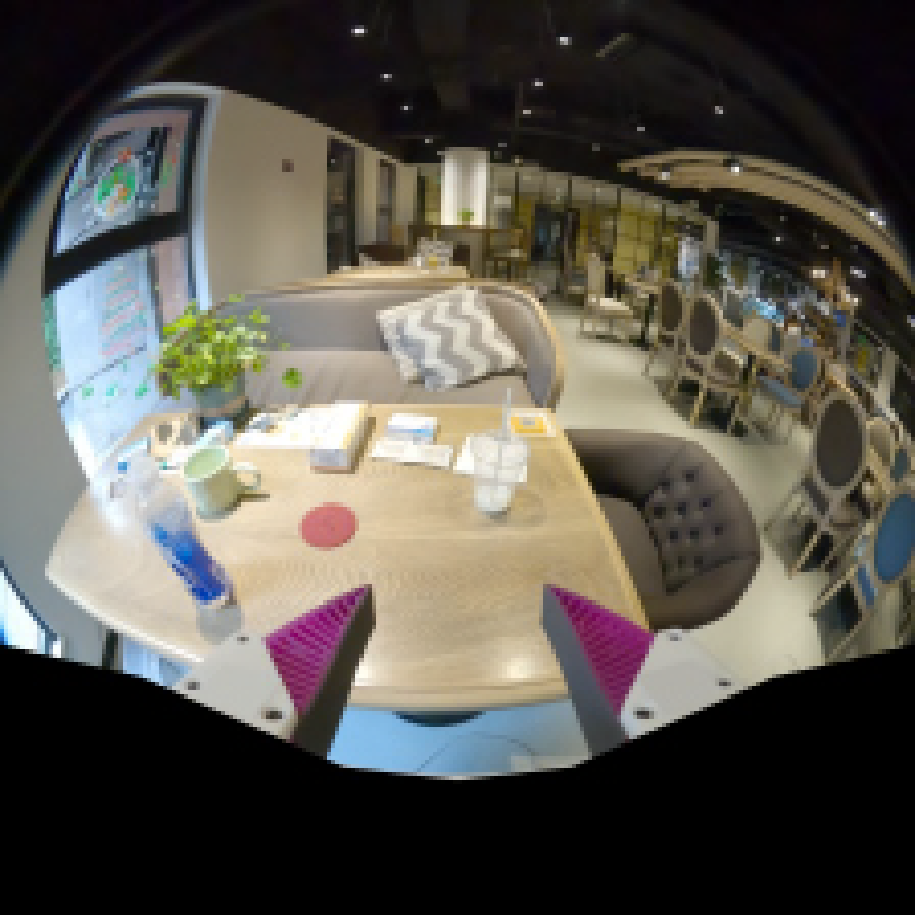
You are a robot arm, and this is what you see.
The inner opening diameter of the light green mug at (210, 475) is 0.089 m.
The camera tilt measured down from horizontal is 38°.
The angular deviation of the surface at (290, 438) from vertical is 90°.
